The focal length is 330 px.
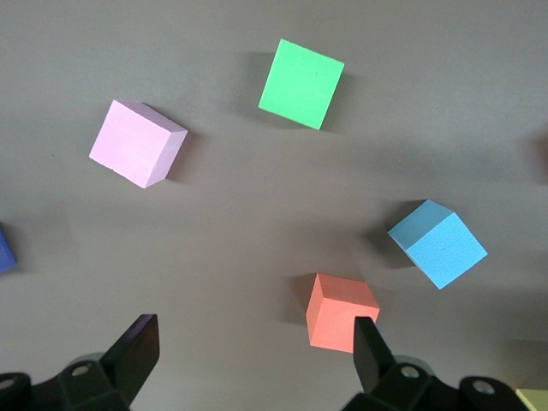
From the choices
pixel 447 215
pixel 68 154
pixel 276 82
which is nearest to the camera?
pixel 276 82

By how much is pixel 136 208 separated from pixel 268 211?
15.6 centimetres

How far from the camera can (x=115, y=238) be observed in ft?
1.319

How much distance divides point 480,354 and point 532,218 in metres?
0.188

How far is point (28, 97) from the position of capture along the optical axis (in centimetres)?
36.2

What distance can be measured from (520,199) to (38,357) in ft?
2.117

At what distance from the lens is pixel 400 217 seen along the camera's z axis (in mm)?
387

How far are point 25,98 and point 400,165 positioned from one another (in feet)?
1.386

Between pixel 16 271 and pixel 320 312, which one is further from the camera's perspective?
pixel 16 271

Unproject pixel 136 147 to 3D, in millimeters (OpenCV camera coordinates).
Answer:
(-134, -59, 315)

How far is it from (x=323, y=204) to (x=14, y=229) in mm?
377

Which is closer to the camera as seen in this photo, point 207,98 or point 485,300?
point 207,98

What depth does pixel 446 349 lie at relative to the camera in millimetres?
430

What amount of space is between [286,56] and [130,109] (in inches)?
6.01

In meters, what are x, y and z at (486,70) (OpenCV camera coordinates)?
(0.220, -0.145, 0.345)

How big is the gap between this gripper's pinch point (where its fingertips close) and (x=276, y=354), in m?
0.303

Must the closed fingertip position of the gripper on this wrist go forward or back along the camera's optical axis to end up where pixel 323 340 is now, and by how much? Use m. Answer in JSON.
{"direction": "forward", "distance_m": 0.196}

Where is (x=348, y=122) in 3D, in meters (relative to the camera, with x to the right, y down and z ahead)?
(0.078, -0.094, 0.361)

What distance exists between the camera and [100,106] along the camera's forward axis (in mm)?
363

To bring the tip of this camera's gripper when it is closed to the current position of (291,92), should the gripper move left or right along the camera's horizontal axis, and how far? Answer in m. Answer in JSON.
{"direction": "right", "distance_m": 0.024}

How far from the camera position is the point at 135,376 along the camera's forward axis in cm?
12.8

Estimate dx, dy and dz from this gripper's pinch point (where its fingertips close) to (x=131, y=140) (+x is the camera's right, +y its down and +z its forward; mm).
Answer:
(-128, -127, 149)

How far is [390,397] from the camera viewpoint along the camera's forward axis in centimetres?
8.9

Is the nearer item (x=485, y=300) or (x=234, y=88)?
(x=234, y=88)

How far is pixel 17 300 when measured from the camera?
0.428 m

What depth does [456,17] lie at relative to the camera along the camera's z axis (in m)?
0.333

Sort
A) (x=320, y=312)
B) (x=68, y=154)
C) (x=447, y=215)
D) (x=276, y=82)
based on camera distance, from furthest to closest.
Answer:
(x=68, y=154), (x=320, y=312), (x=447, y=215), (x=276, y=82)
